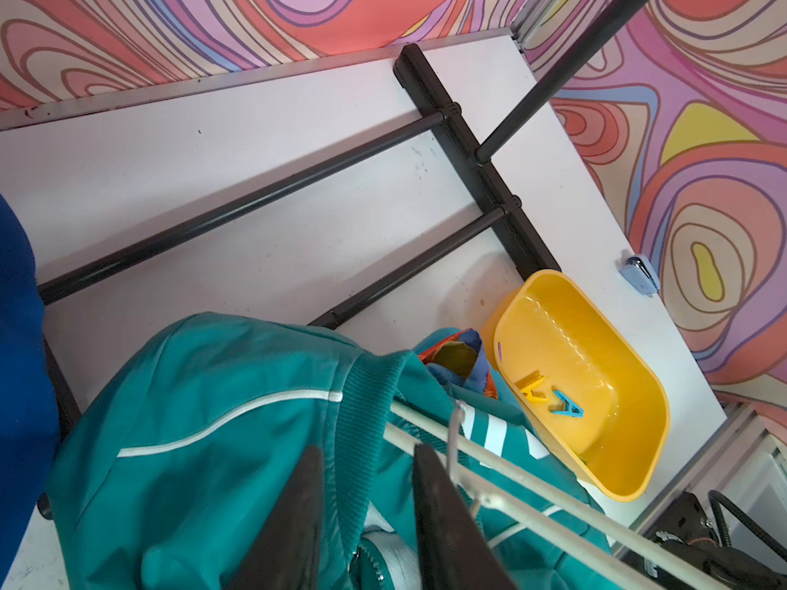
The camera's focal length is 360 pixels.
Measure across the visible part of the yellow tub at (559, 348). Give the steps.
Actual size ≈ 25.2 cm
Edge pixels: (505, 300), (652, 471)
Size in the image = sqrt((652 - 505)^2 + (471 - 300)^2) = 225 px
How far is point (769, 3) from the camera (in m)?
0.43
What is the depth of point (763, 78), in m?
0.45
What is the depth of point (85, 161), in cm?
39.8
